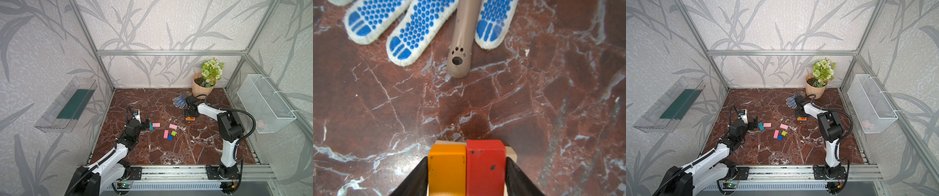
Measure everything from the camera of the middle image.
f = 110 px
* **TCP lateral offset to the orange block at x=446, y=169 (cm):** left 1.3
